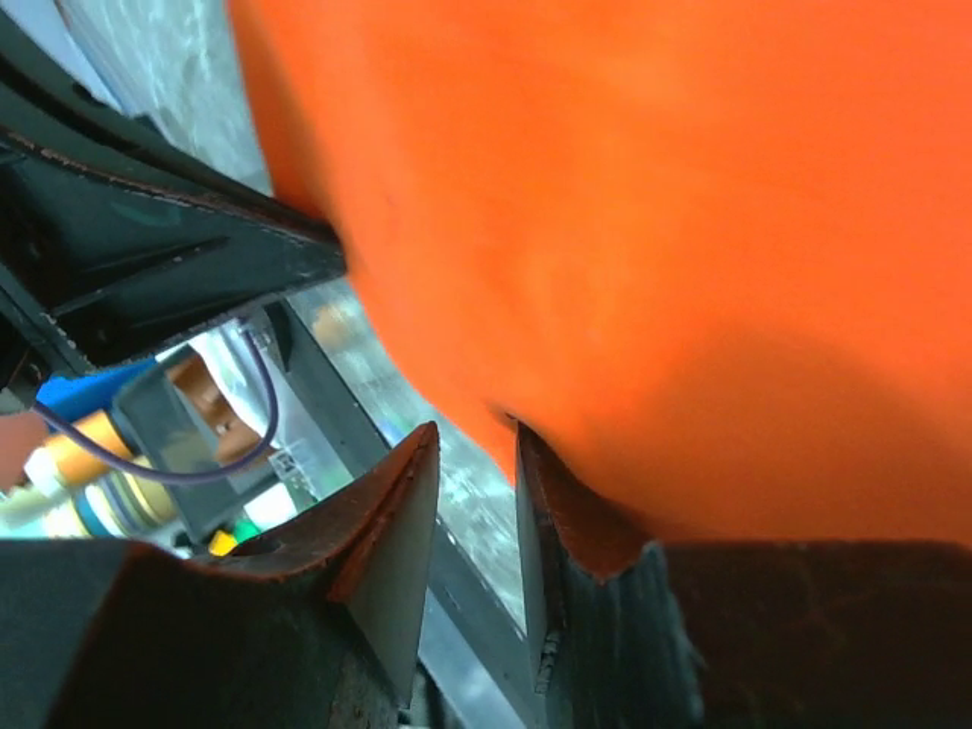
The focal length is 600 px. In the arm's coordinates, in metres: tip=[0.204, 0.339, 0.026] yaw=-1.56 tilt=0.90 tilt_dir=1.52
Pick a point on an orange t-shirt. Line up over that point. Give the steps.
Orange t-shirt: pixel (662, 234)
Spot straight below the gripper: (493, 425)
Offset right in the picture: about 0.038 m
Offset up in the picture: about 0.080 m
Picture right, in the arm's axes = (cos(yaw), sin(yaw)) = (cos(-1.56), sin(-1.56)) = (0.011, -1.000)
Picture up, in the arm's axes = (-sin(yaw), cos(yaw)) = (1.000, 0.011)
Move = offset right * picture right + offset up * picture up = 0.038 * (0.011, -1.000) + 0.080 * (1.000, 0.011) = (0.080, -0.037) m
New position = tip + move = (0.204, 0.339) + (0.080, -0.037) = (0.284, 0.302) m
Distance to move = sqrt(0.080^2 + (-0.037)^2) = 0.088 m
Already lined up (within 0.02 m)? 0.088 >= 0.02, so no
